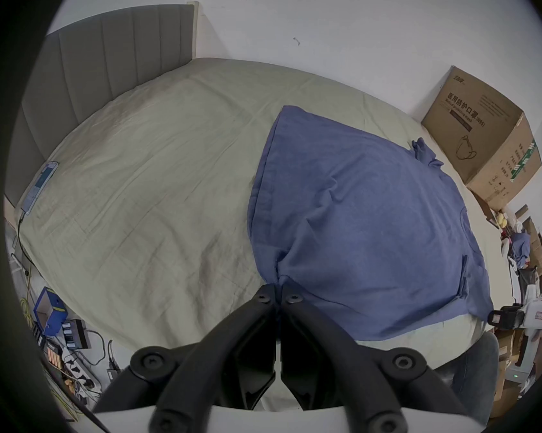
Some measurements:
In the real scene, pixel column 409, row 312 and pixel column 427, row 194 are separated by 31.9 cm, point to point.
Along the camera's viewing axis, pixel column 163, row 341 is 13.8 cm out.
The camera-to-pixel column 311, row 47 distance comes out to 66.1 cm.
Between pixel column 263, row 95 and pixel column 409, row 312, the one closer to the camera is pixel column 409, row 312.
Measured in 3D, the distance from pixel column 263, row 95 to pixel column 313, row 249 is 47.4 cm.
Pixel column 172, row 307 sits 15.9 cm from the camera.
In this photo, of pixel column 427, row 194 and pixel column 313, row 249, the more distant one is pixel column 427, row 194.
